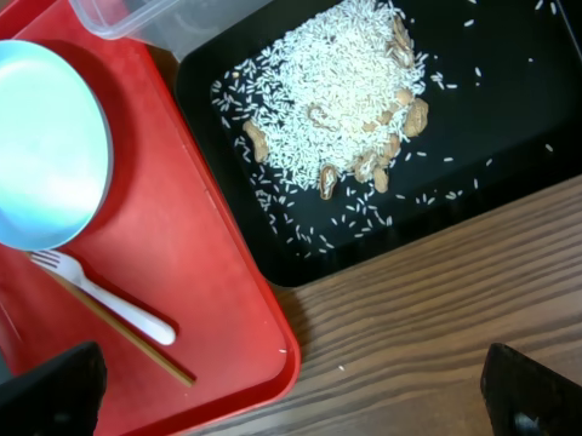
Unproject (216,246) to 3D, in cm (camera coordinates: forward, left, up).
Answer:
(34.1, 6.4, -2.5)

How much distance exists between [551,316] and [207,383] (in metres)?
0.292

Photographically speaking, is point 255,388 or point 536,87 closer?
point 536,87

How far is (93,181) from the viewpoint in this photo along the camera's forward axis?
354 millimetres

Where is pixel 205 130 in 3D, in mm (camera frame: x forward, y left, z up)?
(310, 67, 69)

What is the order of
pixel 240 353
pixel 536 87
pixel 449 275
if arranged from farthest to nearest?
pixel 240 353
pixel 449 275
pixel 536 87

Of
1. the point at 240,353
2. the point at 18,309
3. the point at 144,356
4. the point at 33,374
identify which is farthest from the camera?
the point at 18,309

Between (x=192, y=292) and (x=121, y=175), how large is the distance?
0.123 m

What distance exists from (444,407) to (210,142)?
286mm

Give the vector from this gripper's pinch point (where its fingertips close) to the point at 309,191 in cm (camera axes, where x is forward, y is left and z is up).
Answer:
(21.9, -1.5, 5.5)

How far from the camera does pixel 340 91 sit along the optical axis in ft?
0.960

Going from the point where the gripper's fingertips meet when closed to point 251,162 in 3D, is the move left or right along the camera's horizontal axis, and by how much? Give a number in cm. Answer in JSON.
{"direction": "left", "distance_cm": 3.2}

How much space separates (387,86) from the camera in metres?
0.283

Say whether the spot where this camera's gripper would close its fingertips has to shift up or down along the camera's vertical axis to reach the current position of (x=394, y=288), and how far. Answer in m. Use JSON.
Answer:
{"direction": "down", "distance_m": 0.022}

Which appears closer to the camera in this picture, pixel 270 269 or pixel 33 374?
pixel 33 374

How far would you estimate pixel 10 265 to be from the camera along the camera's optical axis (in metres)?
0.399

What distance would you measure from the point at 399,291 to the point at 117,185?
26.2 cm

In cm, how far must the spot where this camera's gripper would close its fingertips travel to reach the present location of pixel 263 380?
28.1

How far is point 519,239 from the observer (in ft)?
0.937

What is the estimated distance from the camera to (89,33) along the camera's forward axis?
13.33 inches

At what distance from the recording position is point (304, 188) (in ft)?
1.030

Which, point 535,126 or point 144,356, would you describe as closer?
point 535,126

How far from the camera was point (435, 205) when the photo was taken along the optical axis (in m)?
0.294

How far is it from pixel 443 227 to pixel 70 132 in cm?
32.5

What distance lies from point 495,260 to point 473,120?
105 millimetres

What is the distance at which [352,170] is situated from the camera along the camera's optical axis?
302 mm

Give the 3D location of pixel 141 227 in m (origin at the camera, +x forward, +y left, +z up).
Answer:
(0.356, 0.135, -0.008)
